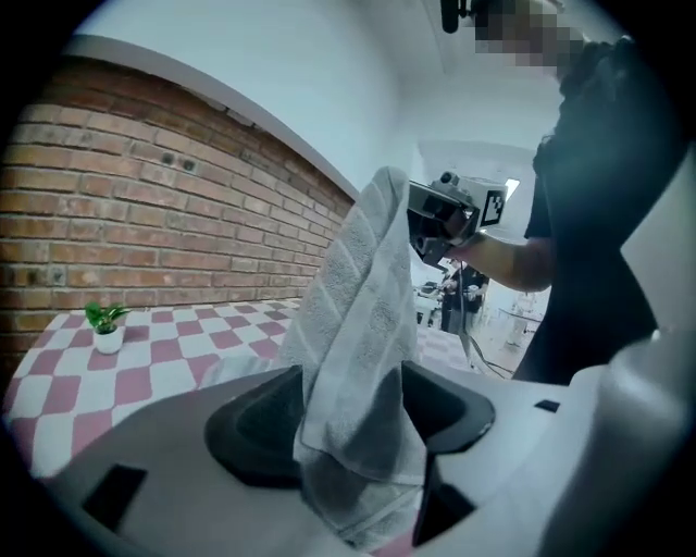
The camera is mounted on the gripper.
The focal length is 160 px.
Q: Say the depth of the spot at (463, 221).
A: 181 millimeters
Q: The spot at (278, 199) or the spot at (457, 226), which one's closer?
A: The spot at (457, 226)
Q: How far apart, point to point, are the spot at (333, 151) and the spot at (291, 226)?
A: 408 millimeters
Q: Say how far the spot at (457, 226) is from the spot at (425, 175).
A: 3183 millimeters
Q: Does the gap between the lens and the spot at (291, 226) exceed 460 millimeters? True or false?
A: True
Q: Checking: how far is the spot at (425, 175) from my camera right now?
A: 2498 millimeters
